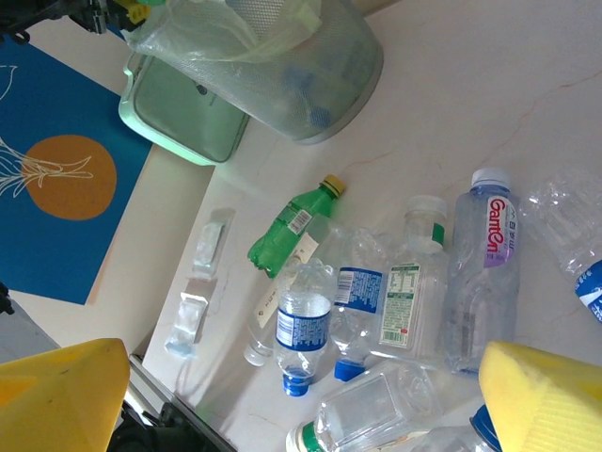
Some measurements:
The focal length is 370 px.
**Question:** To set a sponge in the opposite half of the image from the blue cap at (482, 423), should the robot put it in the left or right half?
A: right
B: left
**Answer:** B

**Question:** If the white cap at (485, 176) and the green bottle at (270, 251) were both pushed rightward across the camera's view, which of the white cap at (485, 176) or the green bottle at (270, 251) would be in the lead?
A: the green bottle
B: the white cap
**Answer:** B

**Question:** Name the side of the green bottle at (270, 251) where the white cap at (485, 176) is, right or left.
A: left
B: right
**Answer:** B

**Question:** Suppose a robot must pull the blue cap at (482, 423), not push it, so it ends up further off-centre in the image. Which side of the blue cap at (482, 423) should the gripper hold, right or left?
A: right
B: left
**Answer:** A

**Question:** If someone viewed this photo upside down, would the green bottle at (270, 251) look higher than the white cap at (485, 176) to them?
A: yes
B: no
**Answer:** A

